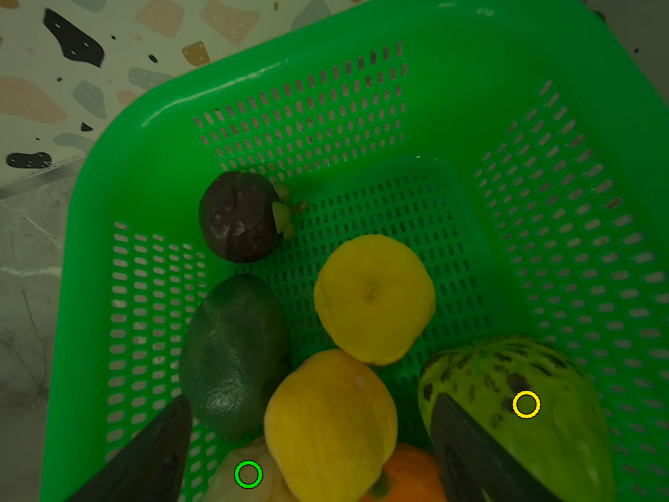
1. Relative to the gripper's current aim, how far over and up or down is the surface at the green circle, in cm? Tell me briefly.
3.0 centimeters left and 6.8 centimeters down.
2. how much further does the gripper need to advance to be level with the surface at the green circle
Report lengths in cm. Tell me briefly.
About 1.6 centimeters, forward only.
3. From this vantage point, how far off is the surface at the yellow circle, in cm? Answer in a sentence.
I'd say 10.9 centimeters.
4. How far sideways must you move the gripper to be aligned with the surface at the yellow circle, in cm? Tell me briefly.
Just about 8.4 centimeters right.
